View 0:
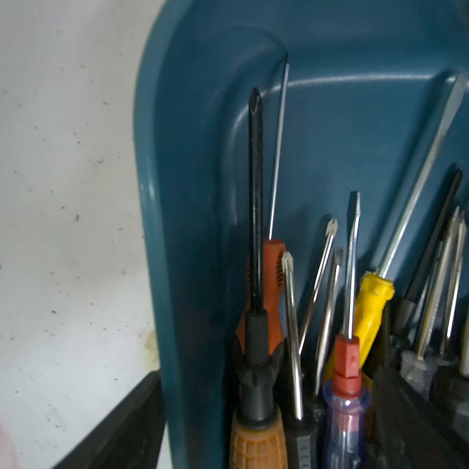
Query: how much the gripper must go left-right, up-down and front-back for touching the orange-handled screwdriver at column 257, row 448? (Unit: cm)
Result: left by 0.5 cm / down by 1.2 cm / back by 1.3 cm
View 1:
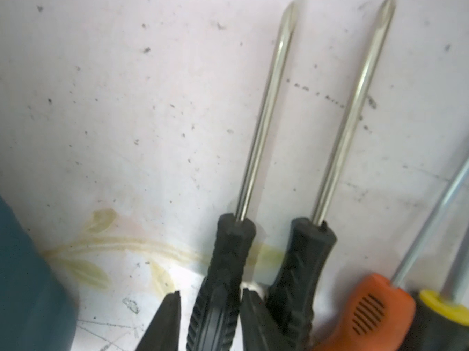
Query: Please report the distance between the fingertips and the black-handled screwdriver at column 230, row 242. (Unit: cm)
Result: 2.7 cm
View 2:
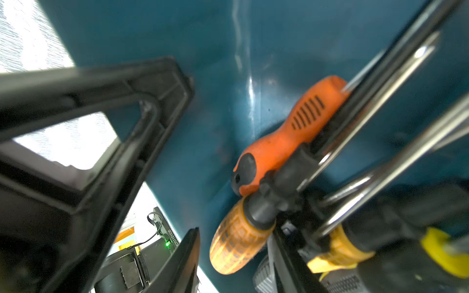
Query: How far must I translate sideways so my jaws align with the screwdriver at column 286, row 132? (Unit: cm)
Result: right by 2.4 cm
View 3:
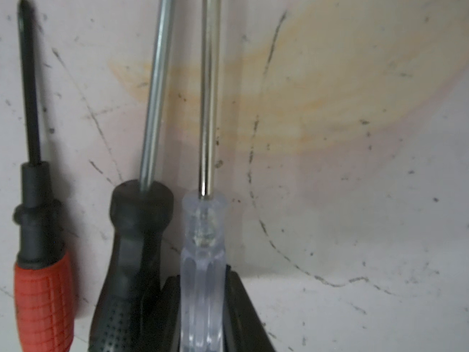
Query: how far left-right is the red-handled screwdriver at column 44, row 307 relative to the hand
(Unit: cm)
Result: left by 5.5 cm
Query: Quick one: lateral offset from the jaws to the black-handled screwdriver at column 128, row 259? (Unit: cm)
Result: left by 2.3 cm
